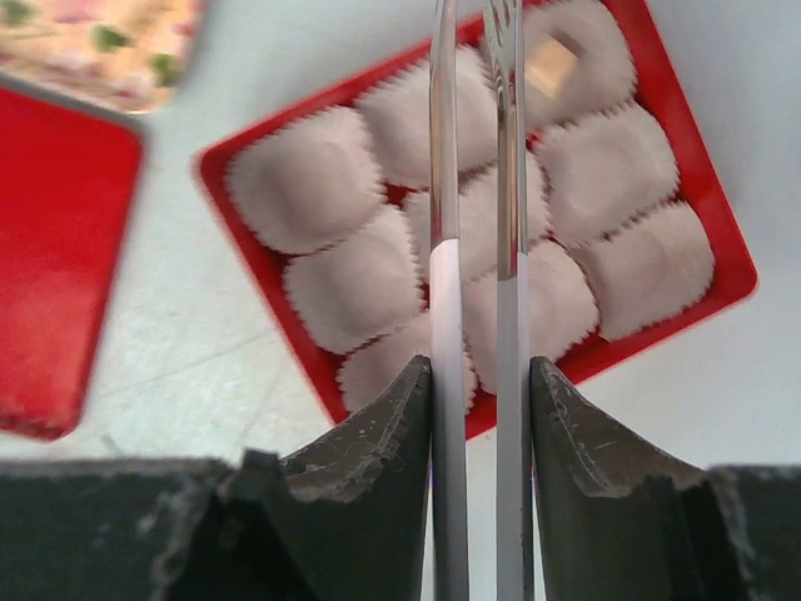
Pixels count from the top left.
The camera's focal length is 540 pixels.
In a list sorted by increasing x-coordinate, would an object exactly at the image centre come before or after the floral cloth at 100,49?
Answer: After.
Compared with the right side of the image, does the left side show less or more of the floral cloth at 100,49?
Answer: More.
